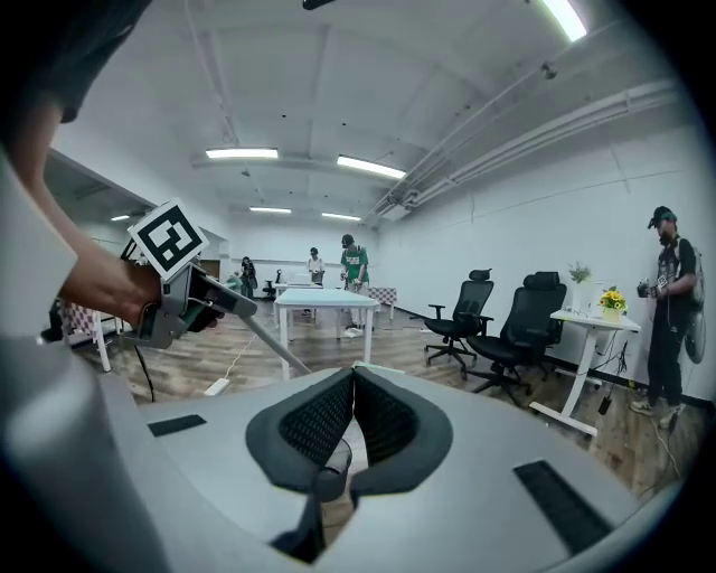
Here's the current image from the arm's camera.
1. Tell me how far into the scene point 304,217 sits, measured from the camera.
It's roughly 5738 millimetres from the lens.
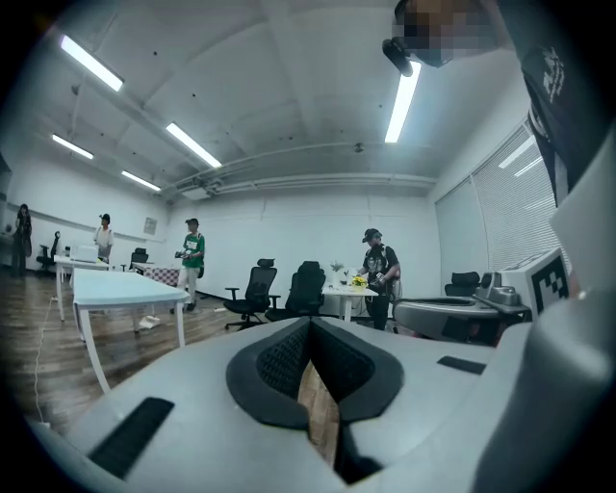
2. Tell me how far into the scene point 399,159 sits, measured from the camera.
It's roughly 2576 millimetres from the lens.
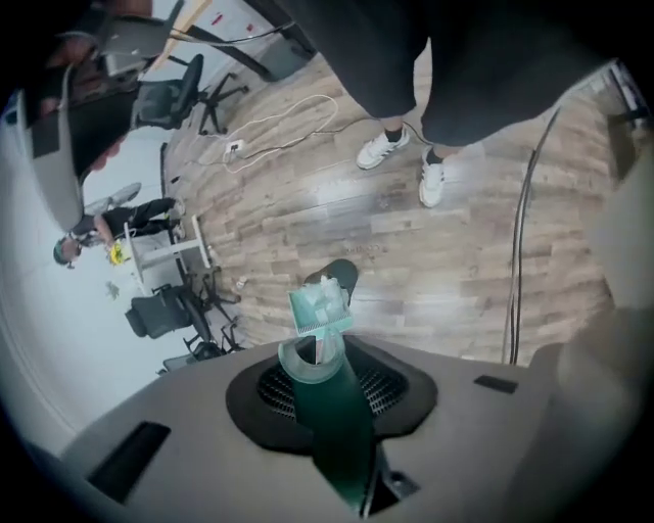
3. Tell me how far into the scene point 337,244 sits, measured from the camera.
It's roughly 875 millimetres from the lens.
